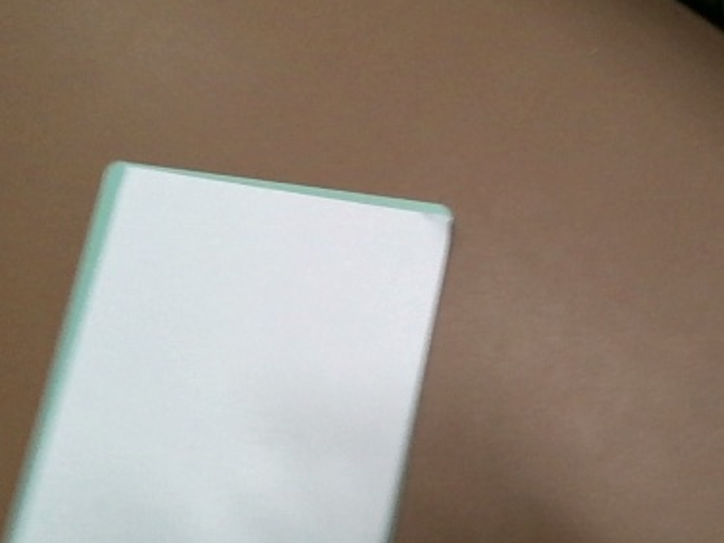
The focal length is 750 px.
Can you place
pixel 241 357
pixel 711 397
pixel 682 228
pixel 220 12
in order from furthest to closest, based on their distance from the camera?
pixel 220 12 → pixel 241 357 → pixel 682 228 → pixel 711 397

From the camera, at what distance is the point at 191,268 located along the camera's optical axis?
45.5 cm

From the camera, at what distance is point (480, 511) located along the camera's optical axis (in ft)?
1.240

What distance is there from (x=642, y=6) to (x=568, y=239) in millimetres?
144

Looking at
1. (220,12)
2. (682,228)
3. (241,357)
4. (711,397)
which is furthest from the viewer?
(220,12)

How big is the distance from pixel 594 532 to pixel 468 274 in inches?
5.92

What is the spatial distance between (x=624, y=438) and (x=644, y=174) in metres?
0.143

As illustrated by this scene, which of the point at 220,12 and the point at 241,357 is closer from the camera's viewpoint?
the point at 241,357

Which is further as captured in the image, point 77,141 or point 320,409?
point 77,141

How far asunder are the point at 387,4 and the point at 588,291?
215 millimetres

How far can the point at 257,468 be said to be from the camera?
0.414m

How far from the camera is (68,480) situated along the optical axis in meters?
0.443

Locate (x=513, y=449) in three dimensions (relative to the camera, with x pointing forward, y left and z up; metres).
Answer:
(0.381, -0.079, -0.093)

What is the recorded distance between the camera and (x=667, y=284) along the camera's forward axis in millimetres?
379

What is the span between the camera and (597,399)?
1.230 feet

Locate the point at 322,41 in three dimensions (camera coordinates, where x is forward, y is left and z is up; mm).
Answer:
(468, 23, 141)

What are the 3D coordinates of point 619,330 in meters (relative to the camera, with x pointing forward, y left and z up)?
(0.380, -0.135, -0.031)

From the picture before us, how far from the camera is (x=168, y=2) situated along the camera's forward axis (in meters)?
0.505

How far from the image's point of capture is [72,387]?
1.501ft

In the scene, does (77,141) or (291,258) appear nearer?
(291,258)

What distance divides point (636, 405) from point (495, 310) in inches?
3.49

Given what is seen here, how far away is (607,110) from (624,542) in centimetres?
23.2

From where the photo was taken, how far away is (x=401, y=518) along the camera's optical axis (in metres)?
0.388
